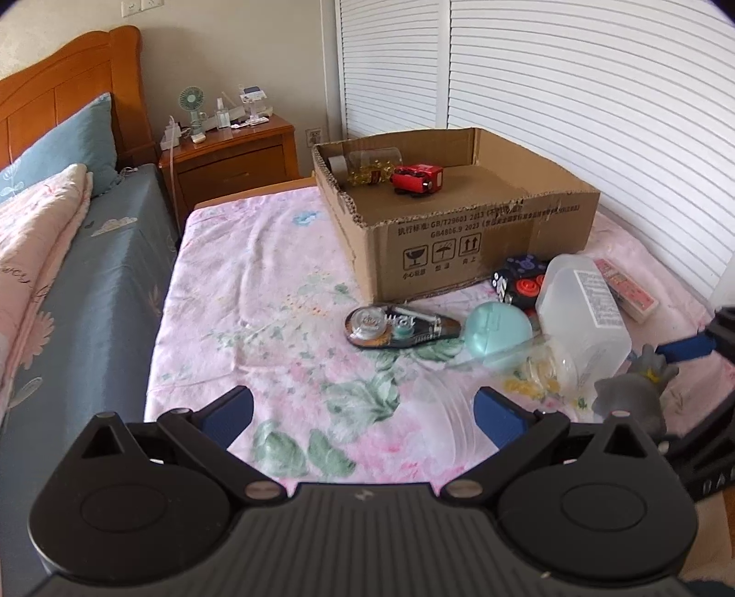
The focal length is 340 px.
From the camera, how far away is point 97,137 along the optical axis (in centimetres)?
76.6

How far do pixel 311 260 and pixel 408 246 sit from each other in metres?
0.12

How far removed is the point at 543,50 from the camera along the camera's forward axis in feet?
1.47

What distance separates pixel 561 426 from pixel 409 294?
205mm

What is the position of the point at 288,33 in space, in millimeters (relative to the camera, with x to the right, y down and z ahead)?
(-325, -1187, 1096)

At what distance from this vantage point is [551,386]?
0.700 ft

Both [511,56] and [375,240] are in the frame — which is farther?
[511,56]

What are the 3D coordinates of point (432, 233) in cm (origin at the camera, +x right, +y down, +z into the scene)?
(5.0, -5.5, 24.4)

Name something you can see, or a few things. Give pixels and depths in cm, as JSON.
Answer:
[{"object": "teal egg-shaped case", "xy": [496, 331], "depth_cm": 22.8}, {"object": "floral-sheeted table", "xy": [257, 299], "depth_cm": 29.8}, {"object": "correction-tape dispenser", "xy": [400, 326], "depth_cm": 25.3}, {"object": "red toy car", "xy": [417, 178], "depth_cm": 37.9}, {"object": "blue sheet", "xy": [92, 285], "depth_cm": 48.0}, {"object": "small jar", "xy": [368, 166], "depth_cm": 40.7}]

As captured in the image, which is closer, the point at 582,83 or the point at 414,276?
the point at 414,276

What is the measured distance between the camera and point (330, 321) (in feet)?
0.89

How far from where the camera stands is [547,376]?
0.22 m

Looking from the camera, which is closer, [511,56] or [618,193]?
[618,193]

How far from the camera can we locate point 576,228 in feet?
0.95

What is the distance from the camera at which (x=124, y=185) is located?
2.745 feet

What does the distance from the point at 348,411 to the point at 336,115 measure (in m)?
1.56

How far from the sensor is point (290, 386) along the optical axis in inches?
9.04

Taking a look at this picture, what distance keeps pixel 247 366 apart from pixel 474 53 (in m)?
0.81
